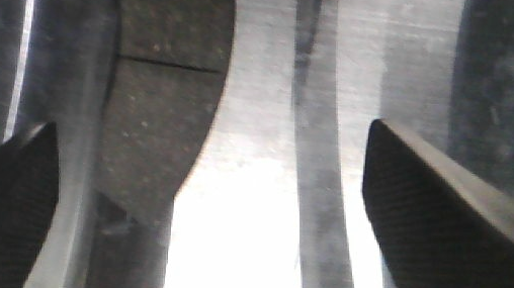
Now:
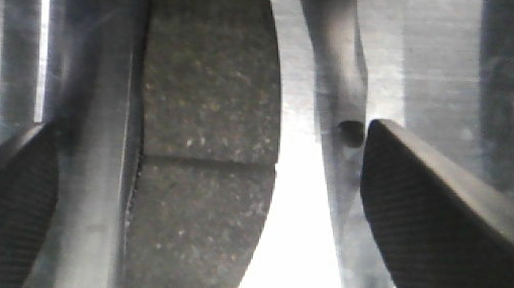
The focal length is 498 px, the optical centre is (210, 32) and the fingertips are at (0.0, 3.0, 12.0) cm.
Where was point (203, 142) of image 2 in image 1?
[168, 48]
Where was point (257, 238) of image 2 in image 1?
[206, 133]
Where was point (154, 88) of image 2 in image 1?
out of view
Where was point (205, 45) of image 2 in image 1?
out of view
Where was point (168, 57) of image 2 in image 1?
out of view
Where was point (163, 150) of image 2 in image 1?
[135, 52]
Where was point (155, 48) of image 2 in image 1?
out of view
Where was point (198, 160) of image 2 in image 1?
[163, 63]
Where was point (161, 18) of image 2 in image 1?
out of view
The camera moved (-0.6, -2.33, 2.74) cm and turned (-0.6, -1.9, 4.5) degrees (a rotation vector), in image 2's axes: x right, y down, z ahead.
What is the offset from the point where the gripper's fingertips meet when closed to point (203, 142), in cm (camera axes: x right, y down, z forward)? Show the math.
Match in image 1: (168, 48)
Lens distortion: small
Corrected for the turn = (168, 48) rotated by (0.6, 1.9, -4.5) degrees = (186, 45)
Shift in y = 45 − 142 = -97 px
Pixels from centre = 45 − 32 = 13 px
Depth = (focal length × move down − pixels from centre × move ahead) ÷ shift = (498 × (-2.33) − 13 × 2.74) ÷ (-97) = (-1160.34 − 35.62) ÷ (-97) = -1195.96 ÷ (-97) = 12.3 cm
Right of the camera = (x − centre x) × depth ÷ focal length = (203 − 210) × 12.3 ÷ 498 = -0.2 cm
Down from the camera = (y − centre y) × depth ÷ focal length = (142 − 32) × 12.3 ÷ 498 = 2.7 cm
From the fingertips = (right, down, depth) − fingertips = (-0.2, 2.7, 12.3) − (0.0, 3.0, 12.0) = (-0.2, -0.3, 0.3) cm
Between the fingers? yes
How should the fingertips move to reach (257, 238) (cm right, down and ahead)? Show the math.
Match in image 1: (206, 133)
Lens distortion: small
Corrected for the turn = (206, 133) rotated by (0.6, 1.9, -4.5) degrees = (230, 127)
Shift in y = 127 − 238 = -111 px
Pixels from centre = 127 − 32 = 95 px
Depth = (focal length × move down − pixels from centre × move ahead) ÷ shift = (498 × (-2.33) − 95 × 2.74) ÷ (-111) = (-1160.34 − 260.3) ÷ (-111) = -1420.64 ÷ (-111) = 12.8 cm
Right of the camera = (x − centre x) × depth ÷ focal length = (257 − 210) × 12.8 ÷ 498 = 1.2 cm
Down from the camera = (y − centre y) × depth ÷ focal length = (238 − 32) × 12.8 ÷ 498 = 5.3 cm
From the fingertips = (right, down, depth) − fingertips = (1.2, 5.3, 12.8) − (0.0, 3.0, 12.0) = (1.2, 2.3, 0.8) cm
Between the fingers? no
